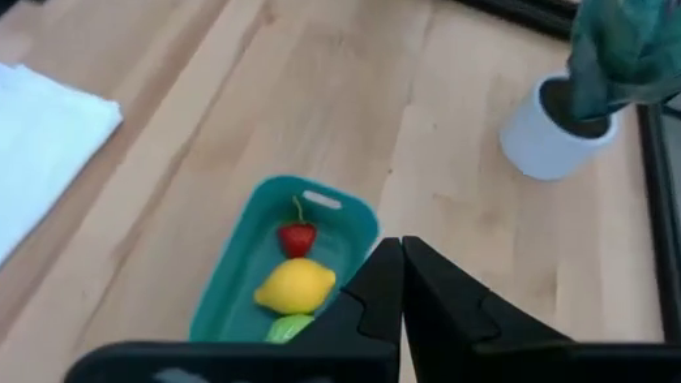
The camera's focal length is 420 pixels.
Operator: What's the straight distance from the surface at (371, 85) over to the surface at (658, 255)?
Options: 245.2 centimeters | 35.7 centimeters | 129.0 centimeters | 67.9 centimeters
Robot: 35.7 centimeters
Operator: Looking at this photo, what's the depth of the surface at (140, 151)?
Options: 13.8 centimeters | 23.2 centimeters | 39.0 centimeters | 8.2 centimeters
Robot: 39.0 centimeters
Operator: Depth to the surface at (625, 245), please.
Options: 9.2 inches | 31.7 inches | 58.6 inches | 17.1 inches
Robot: 17.1 inches
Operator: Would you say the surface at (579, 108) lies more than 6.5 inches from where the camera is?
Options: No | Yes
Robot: Yes
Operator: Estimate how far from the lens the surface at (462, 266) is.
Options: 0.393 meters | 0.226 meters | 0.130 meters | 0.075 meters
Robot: 0.393 meters
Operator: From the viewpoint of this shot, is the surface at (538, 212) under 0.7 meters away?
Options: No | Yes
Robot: Yes
